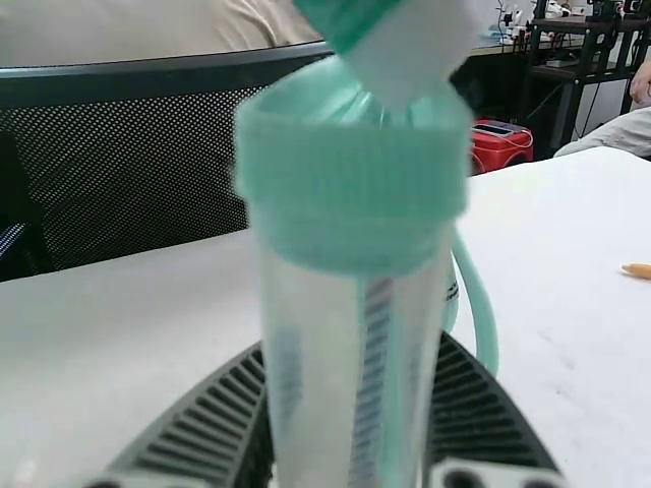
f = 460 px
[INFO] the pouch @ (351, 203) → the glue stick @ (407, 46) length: 1.5 inches
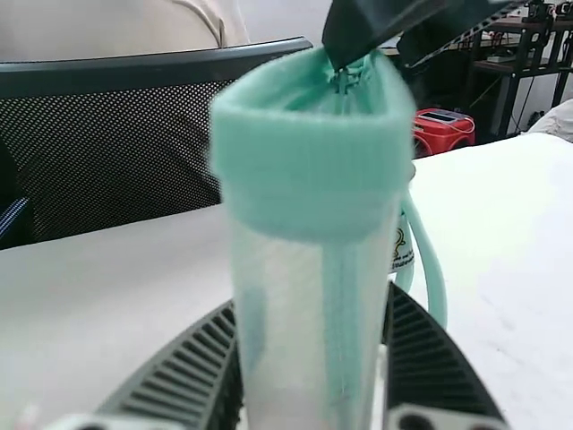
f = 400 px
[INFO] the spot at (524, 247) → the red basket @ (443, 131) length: 58.5 inches
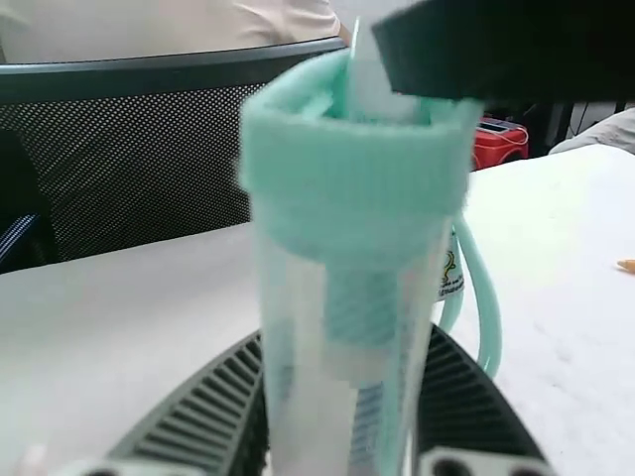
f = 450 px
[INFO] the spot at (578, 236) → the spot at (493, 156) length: 56.2 inches
